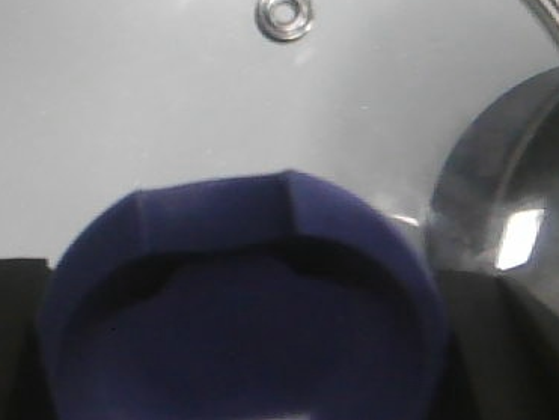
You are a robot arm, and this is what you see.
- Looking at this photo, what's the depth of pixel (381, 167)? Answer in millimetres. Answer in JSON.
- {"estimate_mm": 328}
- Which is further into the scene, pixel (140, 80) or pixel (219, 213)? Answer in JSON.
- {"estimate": "pixel (140, 80)"}
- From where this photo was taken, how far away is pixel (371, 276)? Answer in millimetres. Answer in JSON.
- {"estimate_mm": 90}
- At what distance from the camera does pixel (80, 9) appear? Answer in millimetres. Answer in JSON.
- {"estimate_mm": 311}
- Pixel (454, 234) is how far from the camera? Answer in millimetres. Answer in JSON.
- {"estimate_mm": 279}
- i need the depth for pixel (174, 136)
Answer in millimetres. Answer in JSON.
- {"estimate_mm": 318}
